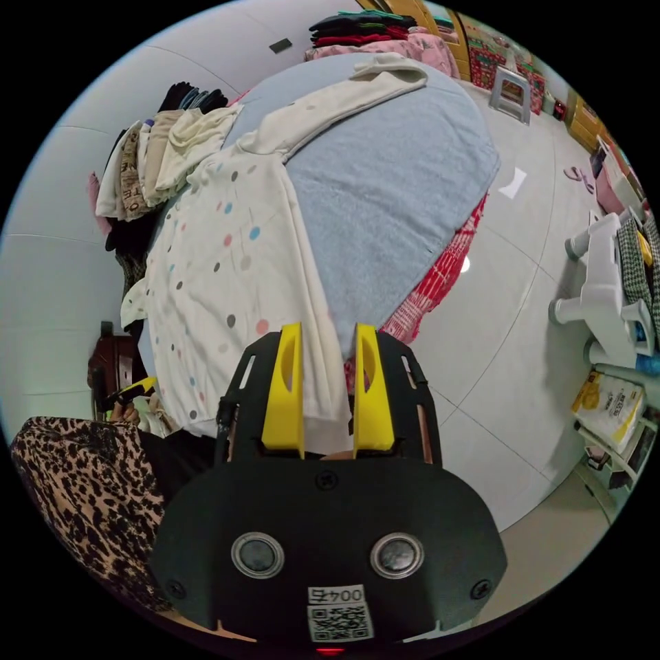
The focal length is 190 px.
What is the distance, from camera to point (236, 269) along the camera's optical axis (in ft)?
0.89

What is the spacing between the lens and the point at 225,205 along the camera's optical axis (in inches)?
11.24

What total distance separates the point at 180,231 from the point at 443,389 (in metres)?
1.26

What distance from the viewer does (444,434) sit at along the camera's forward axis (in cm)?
89.1

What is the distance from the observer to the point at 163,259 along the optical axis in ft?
1.33

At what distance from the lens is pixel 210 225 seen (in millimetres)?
310

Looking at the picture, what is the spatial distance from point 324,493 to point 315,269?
0.20 metres

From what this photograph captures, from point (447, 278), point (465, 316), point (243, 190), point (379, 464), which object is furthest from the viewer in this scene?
point (465, 316)

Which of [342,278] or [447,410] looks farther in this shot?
[447,410]

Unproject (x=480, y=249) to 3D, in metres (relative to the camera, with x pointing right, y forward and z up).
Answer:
(0.825, 0.792, 0.464)

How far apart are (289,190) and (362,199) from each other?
0.354 feet

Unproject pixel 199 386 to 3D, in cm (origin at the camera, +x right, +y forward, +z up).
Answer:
(-25.8, 32.3, -10.2)

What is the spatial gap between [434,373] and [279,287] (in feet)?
3.16

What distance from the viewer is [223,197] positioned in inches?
11.45

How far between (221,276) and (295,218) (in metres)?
0.16

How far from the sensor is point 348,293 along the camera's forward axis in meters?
0.21

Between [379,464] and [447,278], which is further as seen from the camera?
[447,278]

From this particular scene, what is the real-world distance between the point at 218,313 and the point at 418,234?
30.6 centimetres

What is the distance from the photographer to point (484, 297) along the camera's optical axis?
806 mm

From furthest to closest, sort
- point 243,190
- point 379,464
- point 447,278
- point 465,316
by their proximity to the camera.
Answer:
point 465,316, point 243,190, point 447,278, point 379,464

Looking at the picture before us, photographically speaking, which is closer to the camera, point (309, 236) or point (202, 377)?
point (309, 236)

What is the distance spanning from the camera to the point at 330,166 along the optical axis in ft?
0.69

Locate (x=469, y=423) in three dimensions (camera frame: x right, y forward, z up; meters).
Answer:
(0.785, 0.838, -0.495)
